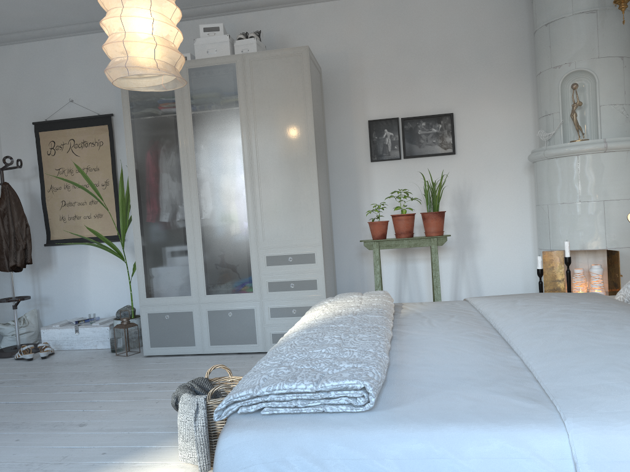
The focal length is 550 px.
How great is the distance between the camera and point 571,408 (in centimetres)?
110

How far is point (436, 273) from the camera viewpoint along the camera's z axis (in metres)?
3.96

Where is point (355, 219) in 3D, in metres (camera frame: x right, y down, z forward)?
(0.34, -0.23, 4.58)

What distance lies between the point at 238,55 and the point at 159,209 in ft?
11.1

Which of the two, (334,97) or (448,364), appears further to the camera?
(334,97)

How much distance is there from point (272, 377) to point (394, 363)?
364mm

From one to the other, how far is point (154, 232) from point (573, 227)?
16.6 ft

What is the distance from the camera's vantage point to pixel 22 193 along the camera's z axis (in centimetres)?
506

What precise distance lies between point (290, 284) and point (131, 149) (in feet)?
5.12

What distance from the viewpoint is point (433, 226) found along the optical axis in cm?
396

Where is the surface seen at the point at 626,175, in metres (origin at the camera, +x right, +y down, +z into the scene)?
(2.01, -0.46, 3.53)

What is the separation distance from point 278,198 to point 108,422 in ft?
6.11

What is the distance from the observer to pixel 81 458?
7.74ft

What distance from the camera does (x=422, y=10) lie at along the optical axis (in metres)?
4.40

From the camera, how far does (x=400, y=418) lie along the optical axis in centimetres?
114

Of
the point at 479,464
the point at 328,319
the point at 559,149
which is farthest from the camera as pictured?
the point at 559,149

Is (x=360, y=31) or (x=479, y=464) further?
(x=360, y=31)

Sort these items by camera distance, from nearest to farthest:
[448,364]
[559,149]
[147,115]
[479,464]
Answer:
[479,464]
[448,364]
[559,149]
[147,115]

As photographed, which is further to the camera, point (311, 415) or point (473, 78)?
point (473, 78)

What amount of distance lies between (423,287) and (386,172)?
1008 mm

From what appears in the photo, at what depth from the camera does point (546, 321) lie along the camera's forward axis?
162 cm

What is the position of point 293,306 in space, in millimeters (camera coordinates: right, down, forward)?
(-158, 438, 3952)

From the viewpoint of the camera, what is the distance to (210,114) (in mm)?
6795
